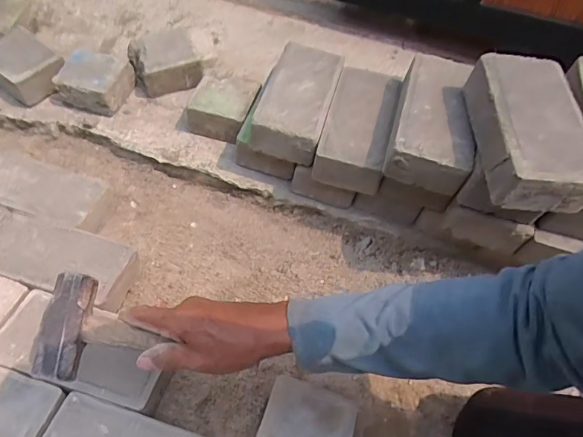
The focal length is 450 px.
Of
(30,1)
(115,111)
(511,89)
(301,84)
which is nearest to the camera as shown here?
(511,89)

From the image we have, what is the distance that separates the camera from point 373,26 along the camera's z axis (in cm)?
104.5

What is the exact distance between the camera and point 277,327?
392 millimetres

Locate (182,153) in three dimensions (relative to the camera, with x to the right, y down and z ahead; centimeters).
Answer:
(-19.0, -11.2, 78.6)

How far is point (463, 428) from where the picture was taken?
508 millimetres

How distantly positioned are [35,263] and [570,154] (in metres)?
0.694

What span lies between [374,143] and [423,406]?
375 mm

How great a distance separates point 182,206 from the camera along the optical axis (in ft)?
2.551

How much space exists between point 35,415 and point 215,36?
30.53 inches

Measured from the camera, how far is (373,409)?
2.012 ft

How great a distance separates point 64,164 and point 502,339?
2.473 feet

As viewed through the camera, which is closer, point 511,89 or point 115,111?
point 511,89

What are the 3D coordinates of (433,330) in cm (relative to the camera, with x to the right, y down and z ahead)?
(11.8, 9.3, 38.0)

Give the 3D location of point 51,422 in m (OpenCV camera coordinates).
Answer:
(-0.261, 0.222, 0.475)

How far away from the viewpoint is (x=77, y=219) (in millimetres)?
678

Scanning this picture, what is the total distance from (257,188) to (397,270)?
0.272m

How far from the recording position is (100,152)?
80.6cm

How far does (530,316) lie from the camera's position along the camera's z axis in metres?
0.363

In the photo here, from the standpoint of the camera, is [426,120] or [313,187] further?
[313,187]

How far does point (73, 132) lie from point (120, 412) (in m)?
0.530

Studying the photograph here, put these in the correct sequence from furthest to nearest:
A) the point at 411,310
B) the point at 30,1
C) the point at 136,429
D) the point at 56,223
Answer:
the point at 30,1 > the point at 56,223 > the point at 136,429 > the point at 411,310

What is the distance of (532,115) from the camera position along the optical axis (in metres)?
0.584
